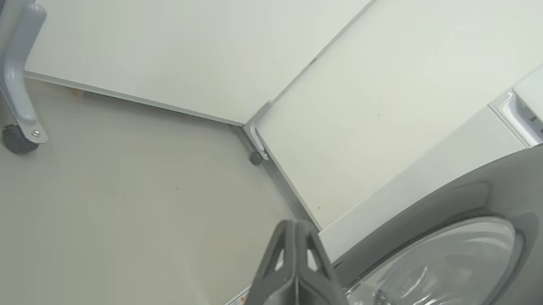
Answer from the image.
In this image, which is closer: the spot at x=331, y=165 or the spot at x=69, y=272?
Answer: the spot at x=69, y=272
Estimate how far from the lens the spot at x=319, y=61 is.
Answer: 48.0 inches
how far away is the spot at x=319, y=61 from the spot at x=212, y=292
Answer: 35.2 inches
